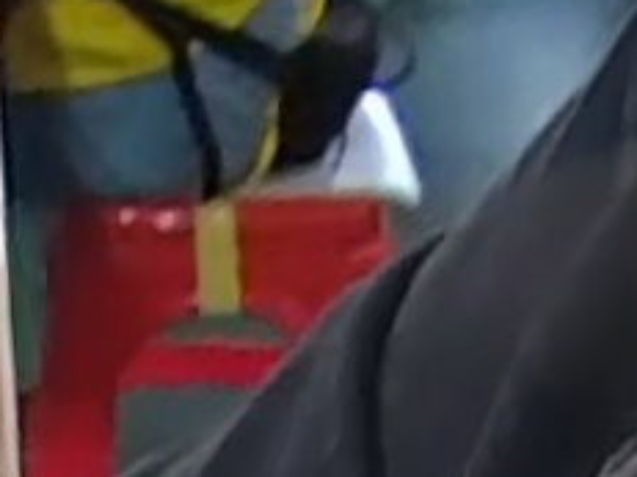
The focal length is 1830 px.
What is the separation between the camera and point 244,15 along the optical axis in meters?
1.714

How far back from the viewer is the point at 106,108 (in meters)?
1.557

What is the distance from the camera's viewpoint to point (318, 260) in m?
1.624

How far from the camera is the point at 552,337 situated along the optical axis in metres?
0.253

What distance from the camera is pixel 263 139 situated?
1.702 meters

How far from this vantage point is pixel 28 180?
1.516 metres

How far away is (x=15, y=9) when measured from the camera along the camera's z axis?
1494mm

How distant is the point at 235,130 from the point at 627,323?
4.679ft

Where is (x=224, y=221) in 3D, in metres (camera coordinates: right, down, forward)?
(-0.081, -0.014, 1.574)

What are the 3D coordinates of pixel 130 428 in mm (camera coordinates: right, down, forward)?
(-220, 224, 2143)

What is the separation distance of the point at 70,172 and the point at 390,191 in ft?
1.089

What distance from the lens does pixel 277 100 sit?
171.2 centimetres

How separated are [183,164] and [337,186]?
144 mm

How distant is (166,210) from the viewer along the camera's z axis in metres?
1.631

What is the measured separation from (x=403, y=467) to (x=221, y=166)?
1.390 m

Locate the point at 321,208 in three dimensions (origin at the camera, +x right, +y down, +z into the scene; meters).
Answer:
(0.002, -0.027, 1.639)
